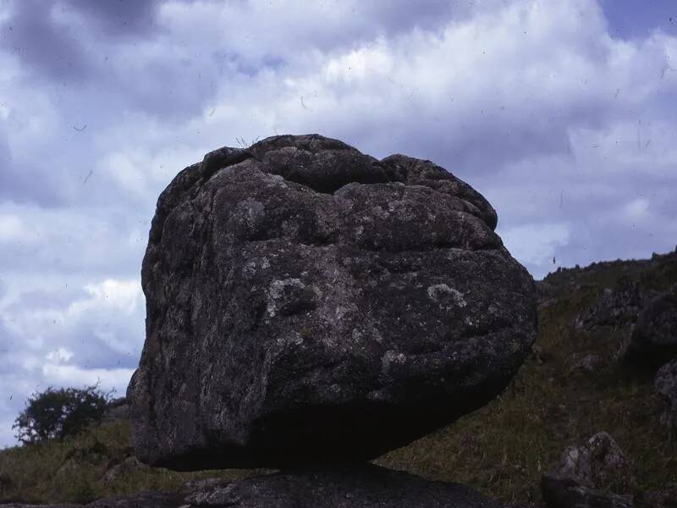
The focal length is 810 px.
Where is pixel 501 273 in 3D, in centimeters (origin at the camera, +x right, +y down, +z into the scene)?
(174, 20, 865)

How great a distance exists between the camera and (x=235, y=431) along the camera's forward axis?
7.95m

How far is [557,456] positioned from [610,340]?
22.6ft

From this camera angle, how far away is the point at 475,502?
8.85 meters

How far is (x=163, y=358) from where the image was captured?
1009 cm

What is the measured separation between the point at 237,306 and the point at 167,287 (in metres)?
2.56

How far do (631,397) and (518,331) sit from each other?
1104 cm

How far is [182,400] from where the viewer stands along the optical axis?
9.34 meters

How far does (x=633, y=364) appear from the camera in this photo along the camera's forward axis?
1916cm

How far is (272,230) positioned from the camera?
8.26 meters

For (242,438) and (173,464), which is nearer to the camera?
(242,438)

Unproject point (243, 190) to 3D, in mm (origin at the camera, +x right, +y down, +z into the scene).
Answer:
(-1013, -671, 8594)

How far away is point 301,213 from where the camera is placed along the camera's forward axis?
8.40 m

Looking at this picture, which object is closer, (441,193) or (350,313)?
(350,313)

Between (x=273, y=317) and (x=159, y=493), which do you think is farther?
(x=159, y=493)

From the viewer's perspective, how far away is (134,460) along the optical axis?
19.6 metres

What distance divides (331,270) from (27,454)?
19780 mm

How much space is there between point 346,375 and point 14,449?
2244 centimetres

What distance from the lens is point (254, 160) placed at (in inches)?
371

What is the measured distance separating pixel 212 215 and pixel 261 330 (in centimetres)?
179

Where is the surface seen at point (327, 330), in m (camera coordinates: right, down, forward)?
(-0.11, 0.72, 7.55)
